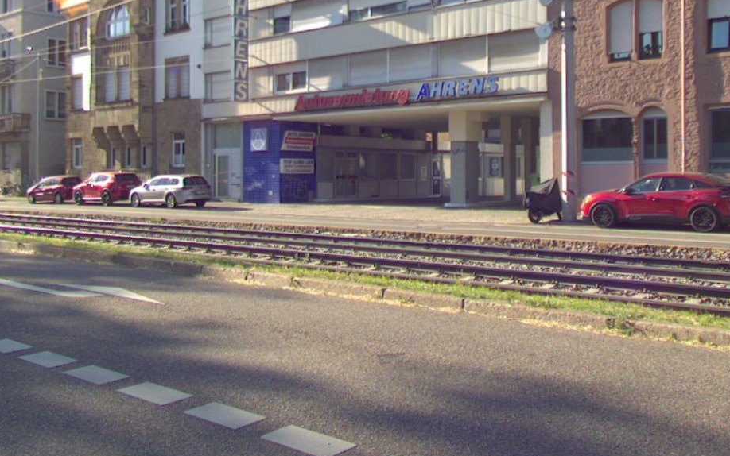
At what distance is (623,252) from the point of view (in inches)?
579

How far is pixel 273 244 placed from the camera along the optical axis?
17.2 meters

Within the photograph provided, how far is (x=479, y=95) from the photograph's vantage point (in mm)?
29793

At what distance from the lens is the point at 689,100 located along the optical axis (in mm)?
24997

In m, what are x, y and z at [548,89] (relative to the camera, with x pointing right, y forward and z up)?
(6.49, 28.00, 4.80)

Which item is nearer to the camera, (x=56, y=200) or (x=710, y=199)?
(x=710, y=199)

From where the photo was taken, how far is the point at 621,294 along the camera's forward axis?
413 inches

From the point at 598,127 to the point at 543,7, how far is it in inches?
258

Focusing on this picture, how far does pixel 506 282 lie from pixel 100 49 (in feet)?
130

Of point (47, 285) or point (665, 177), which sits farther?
point (665, 177)

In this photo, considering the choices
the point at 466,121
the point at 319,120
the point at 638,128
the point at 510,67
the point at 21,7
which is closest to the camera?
the point at 638,128

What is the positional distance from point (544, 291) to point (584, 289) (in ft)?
4.50

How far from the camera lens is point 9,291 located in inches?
370

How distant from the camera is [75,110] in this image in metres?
49.5

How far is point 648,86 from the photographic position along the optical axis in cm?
2580

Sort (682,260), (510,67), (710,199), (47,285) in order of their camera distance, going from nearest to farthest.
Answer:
(47,285) → (682,260) → (710,199) → (510,67)

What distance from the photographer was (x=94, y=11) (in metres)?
45.3

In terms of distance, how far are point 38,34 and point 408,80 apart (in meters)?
34.1

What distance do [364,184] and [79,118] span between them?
1942 cm

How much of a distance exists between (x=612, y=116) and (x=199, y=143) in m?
22.2

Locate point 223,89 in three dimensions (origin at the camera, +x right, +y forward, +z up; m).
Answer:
(-7.18, 39.73, 6.88)

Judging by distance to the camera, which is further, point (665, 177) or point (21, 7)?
point (21, 7)

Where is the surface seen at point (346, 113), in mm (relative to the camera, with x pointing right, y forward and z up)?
(-833, 33888, 4836)
